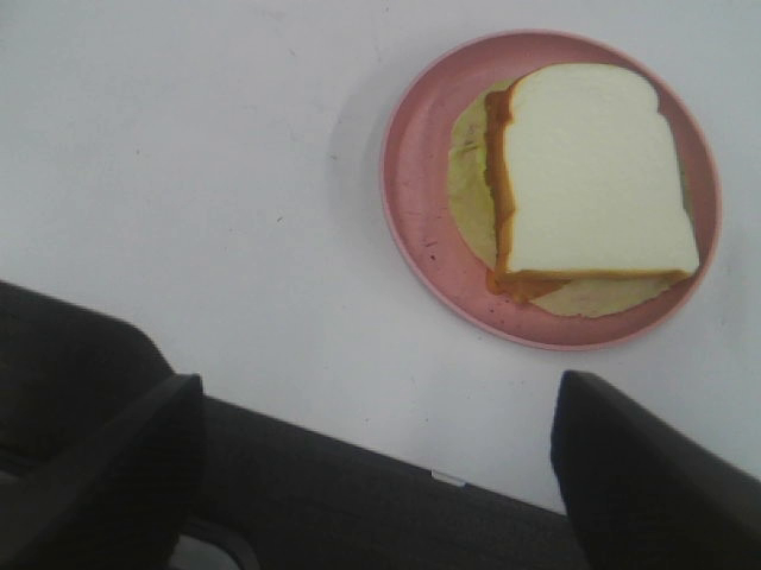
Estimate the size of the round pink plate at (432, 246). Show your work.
Actual span ≈ 20.4 cm
Edge pixels: (395, 112), (706, 268)
Span in pixels = √((706 - 395)² + (268 - 112)²) = 348 px
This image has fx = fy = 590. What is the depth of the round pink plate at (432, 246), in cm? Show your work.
Depth = focal length · actual span / span in pixels = 590 · 20.4 / 348 = 34.6 cm
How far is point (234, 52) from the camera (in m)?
0.403
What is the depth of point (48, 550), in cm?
6.4
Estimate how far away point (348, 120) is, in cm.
39.4
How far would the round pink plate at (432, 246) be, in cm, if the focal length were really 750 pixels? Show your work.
Depth = focal length · actual span / span in pixels = 750 · 20.4 / 348 = 44.0 cm
